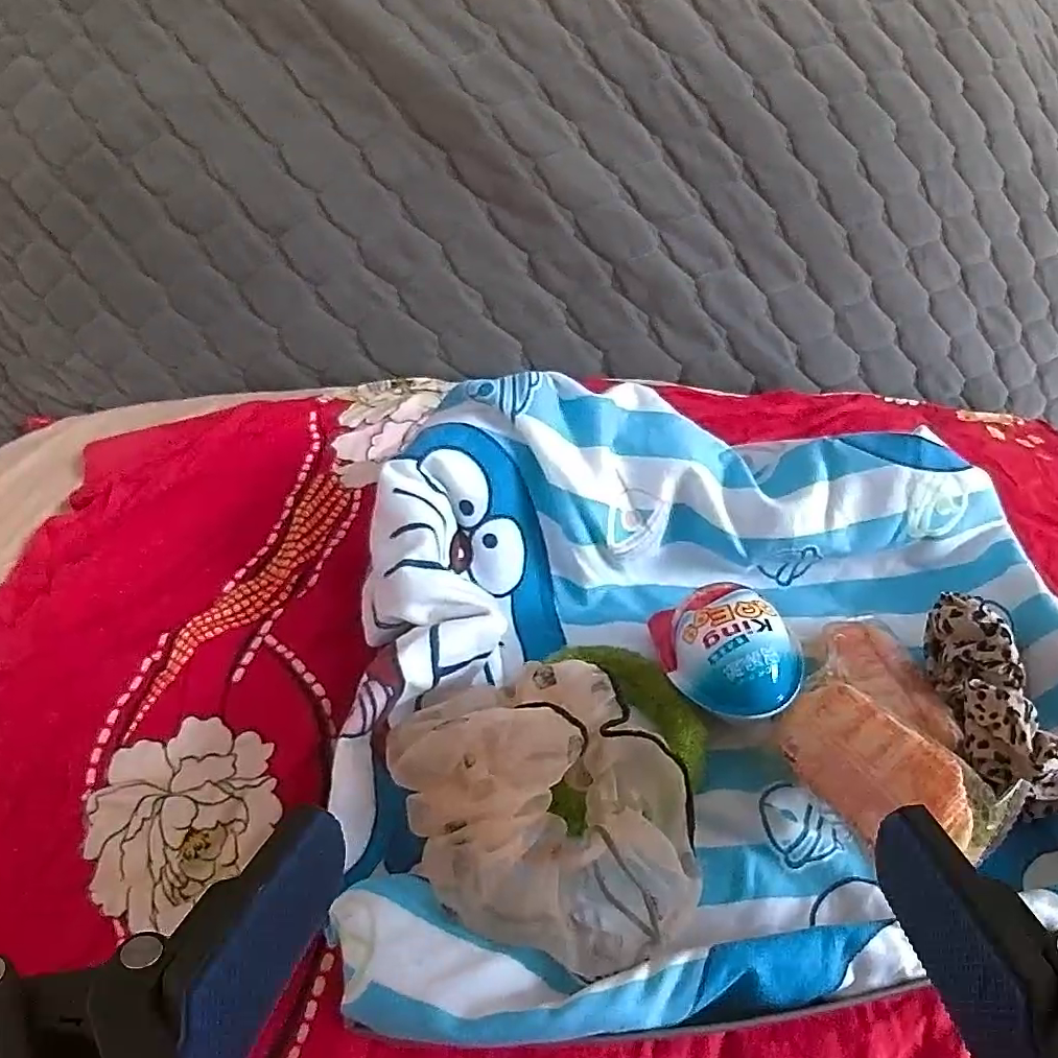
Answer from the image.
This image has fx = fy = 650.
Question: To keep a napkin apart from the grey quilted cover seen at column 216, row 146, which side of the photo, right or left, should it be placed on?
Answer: Right.

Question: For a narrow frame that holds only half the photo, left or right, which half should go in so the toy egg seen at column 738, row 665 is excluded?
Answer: Left.

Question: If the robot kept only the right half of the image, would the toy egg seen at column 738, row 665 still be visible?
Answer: Yes.

